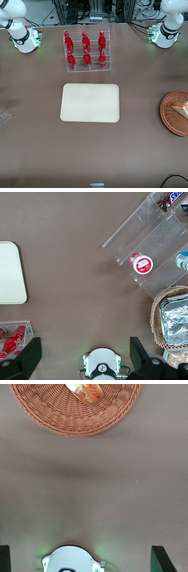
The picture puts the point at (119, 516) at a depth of 27.8 in.
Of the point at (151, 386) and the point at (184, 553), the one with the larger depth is the point at (184, 553).
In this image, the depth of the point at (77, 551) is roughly 28.7 in.
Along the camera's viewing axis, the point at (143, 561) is 30.3 in out.
